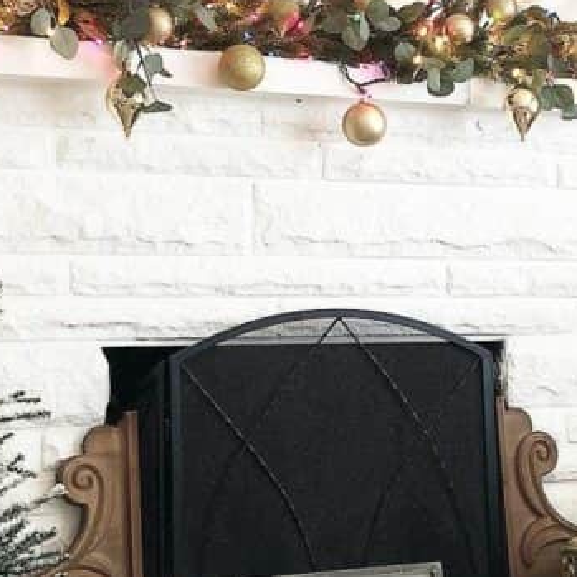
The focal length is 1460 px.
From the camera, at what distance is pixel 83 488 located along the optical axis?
7.40ft

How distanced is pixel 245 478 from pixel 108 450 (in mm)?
221

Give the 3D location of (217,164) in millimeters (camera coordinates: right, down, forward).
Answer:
(-116, -202, 2386)

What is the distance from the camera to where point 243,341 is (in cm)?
236

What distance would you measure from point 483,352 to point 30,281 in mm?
784

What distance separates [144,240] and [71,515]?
0.44 metres

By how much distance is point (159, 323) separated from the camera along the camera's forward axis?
2.35 meters

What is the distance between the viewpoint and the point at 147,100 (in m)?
2.25

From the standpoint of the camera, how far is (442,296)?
8.30ft

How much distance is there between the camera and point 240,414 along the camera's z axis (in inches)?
92.0

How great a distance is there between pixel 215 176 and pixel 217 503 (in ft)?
1.72

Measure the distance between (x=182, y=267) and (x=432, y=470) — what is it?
541 millimetres

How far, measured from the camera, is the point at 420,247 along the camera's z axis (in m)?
2.52

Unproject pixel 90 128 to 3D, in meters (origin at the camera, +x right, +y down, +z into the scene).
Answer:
(-0.31, -0.25, 2.31)

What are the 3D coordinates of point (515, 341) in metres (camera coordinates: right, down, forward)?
(0.40, 0.09, 2.58)

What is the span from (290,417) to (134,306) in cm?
31

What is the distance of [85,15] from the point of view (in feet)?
7.32

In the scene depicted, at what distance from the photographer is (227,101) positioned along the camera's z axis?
7.84 ft
